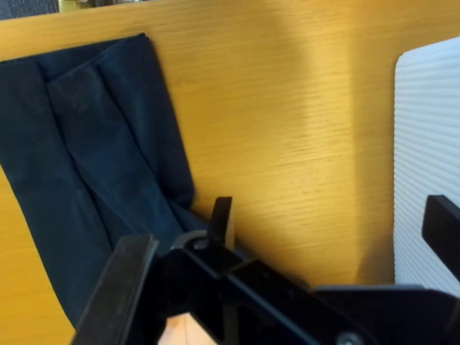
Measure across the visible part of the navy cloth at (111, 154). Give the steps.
Actual size ≈ 16.3 cm
Endpoints: (17, 199), (177, 124)
Size in the image = √((177 − 17)² + (199 − 124)²) = 177 px
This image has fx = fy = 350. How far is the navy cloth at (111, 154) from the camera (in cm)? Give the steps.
Distance from the camera = focal length × actual size / size in the image = 350 × 16.3 / 177 = 32.2 cm
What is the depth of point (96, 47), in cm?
30.1
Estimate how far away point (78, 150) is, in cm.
31.6
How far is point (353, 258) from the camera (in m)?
0.370
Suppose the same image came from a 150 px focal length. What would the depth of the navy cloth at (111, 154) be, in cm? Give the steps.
Distance from the camera = focal length × actual size / size in the image = 150 × 16.3 / 177 = 13.8 cm
